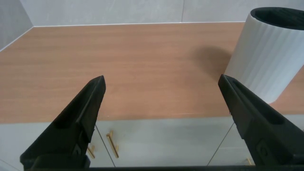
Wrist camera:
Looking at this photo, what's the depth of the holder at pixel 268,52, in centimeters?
32.2 cm
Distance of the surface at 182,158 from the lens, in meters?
0.647 m
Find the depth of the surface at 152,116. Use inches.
15.1 in
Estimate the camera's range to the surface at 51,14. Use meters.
0.758 m
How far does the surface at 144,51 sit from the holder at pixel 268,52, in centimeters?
40.0 cm
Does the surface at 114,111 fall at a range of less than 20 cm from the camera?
no
